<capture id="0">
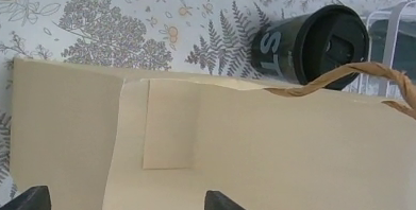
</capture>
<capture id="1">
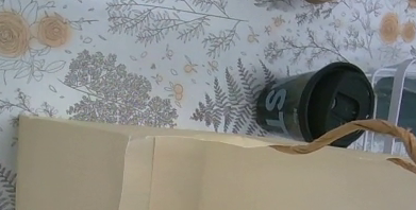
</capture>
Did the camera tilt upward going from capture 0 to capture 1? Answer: yes
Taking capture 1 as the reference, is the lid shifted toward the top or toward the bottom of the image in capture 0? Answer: toward the top
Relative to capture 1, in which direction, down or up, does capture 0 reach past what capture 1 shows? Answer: down
